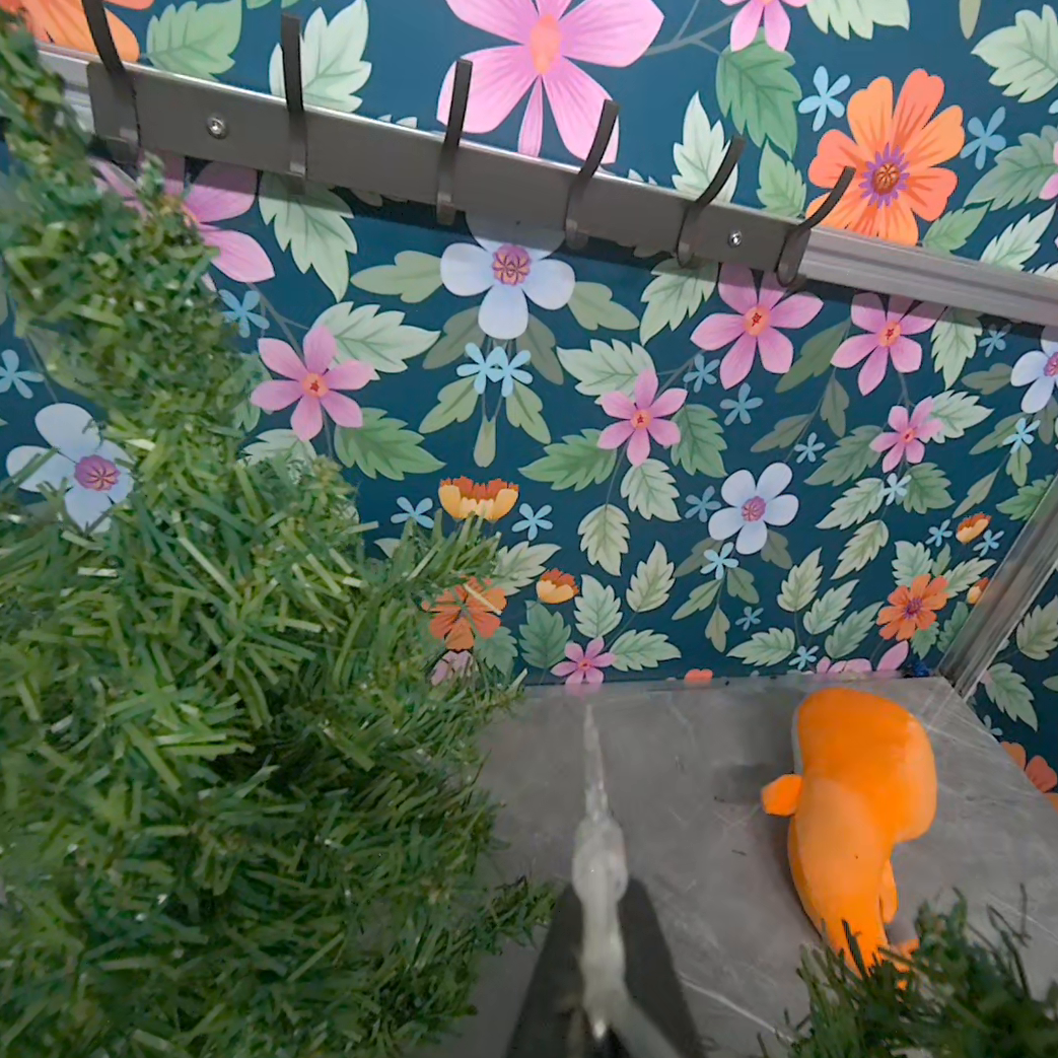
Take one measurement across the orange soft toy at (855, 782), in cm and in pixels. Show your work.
Physical size ≈ 17.0 cm
Edge pixels: (808, 914), (885, 699)
Size in the image = √((885 - 808)² + (914 - 699)²) = 228 px
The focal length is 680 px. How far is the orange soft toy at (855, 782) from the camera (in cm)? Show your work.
Depth = focal length × physical size / size in the image = 680 × 17.0 / 228 = 50.7 cm
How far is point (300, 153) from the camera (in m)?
0.353
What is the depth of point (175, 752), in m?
0.157
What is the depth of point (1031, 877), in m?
0.584
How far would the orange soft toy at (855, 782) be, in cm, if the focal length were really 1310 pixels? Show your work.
Depth = focal length × physical size / size in the image = 1310 × 17.0 / 228 = 97.7 cm
